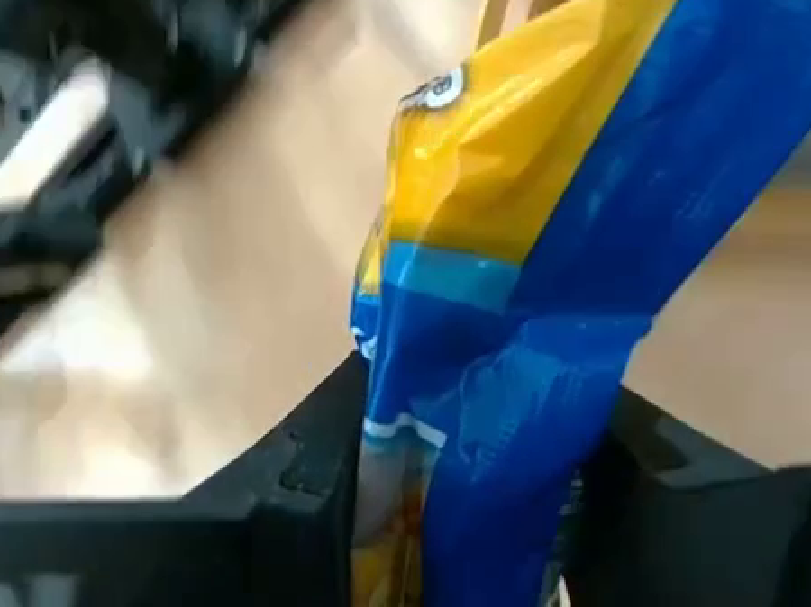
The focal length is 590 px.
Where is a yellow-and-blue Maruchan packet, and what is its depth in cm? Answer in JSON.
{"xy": [593, 146], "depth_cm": 5.9}
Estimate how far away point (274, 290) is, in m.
0.330
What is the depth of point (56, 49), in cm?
34.8
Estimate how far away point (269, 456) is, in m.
0.067
